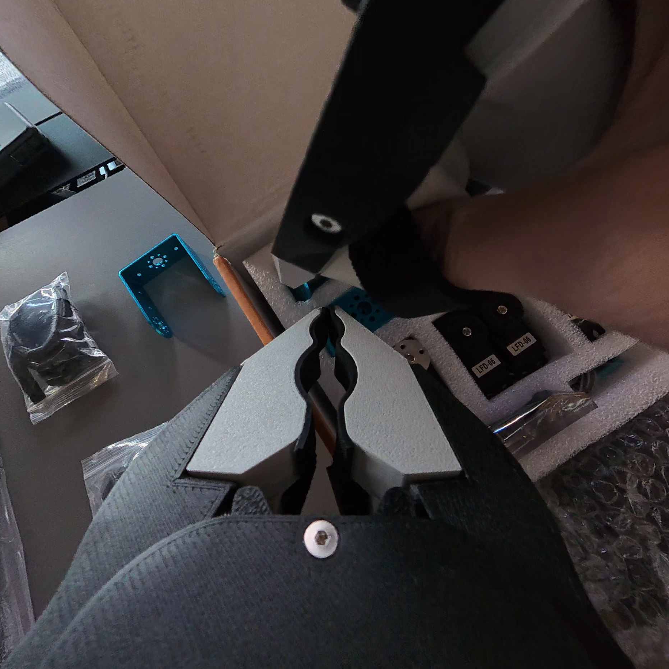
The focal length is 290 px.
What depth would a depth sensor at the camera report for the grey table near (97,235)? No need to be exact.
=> 27 centimeters
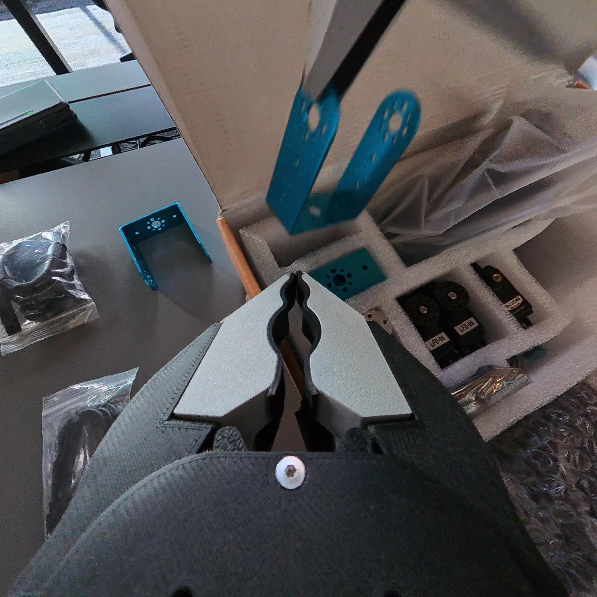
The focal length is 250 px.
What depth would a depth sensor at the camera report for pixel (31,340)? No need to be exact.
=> 20 centimeters
